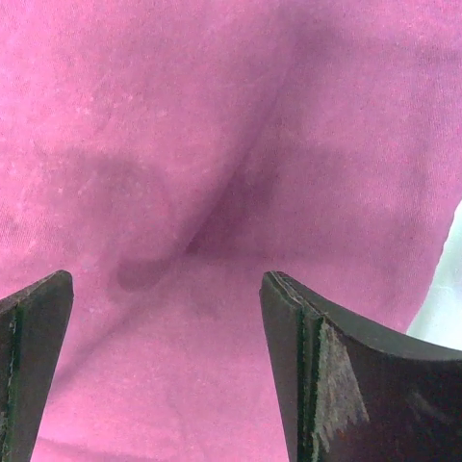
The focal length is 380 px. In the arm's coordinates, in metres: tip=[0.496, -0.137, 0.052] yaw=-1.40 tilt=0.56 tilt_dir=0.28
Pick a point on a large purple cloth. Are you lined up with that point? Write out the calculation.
Large purple cloth: pixel (167, 151)
Going straight down, the gripper lands at: (172, 246)
Offset right in the picture ≈ -0.001 m
Offset up in the picture ≈ 0.045 m
Picture right, in the arm's axes = (cos(yaw), sin(yaw)) = (cos(-1.40), sin(-1.40)) = (0.170, -0.985)
Picture up, in the arm's axes = (-sin(yaw), cos(yaw)) = (0.985, 0.170)
Move = offset right × picture right + offset up × picture up = -0.001 × (0.170, -0.985) + 0.045 × (0.985, 0.170) = (0.044, 0.009) m
Goal = tip + move = (0.496, -0.137) + (0.044, 0.009) = (0.540, -0.128) m
Distance to move = √(0.044² + 0.009²) = 0.045 m
Lined up (within 0.02 m)? 0.045 ≥ 0.02, so no
